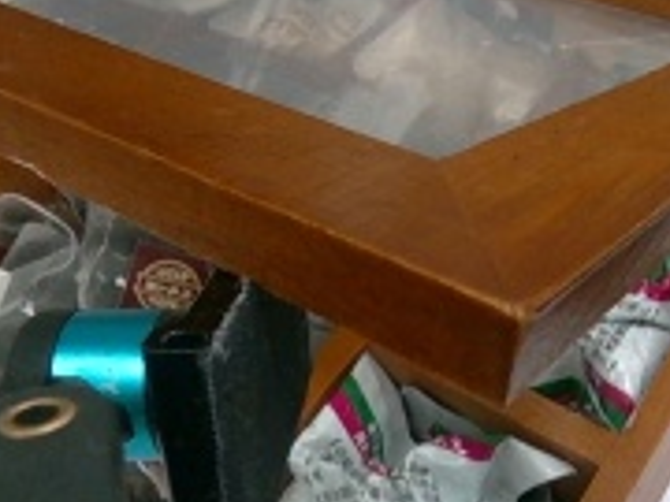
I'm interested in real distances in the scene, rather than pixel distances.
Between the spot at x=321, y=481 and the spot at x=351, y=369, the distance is 25 millimetres.
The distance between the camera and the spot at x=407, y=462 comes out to 155 millimetres.
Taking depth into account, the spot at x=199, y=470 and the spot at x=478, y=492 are 93 millimetres apart.
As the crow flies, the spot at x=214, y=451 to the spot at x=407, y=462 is 92 millimetres.
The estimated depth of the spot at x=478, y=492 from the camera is 149 millimetres.
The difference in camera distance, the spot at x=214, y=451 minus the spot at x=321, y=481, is -85 millimetres.
